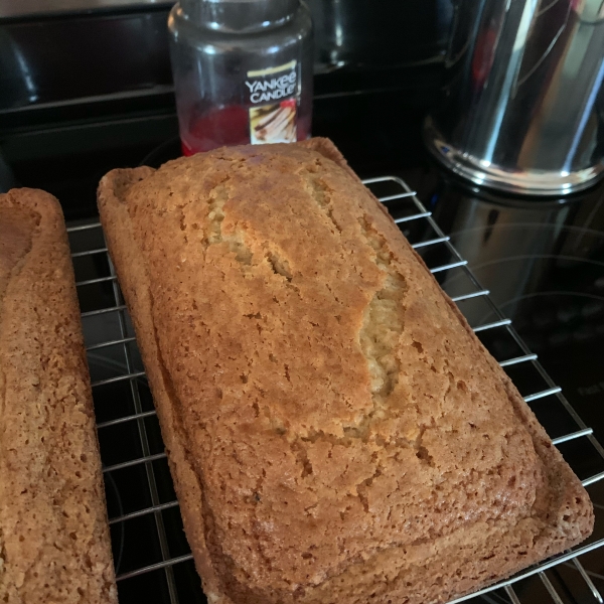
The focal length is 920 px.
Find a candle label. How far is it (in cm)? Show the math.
Location: (277, 105)
Endpoints: (270, 142), (276, 66)
Size in pixels = √((276 - 270)² + (142 - 66)²) = 76 px
Physical size ≈ 5.8 cm
Depth = focal length × physical size / size in pixels = 920 × 5.8 / 76 = 70.2 cm
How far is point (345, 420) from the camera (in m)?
0.493
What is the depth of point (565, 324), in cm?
64.8
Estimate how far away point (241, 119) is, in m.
0.719
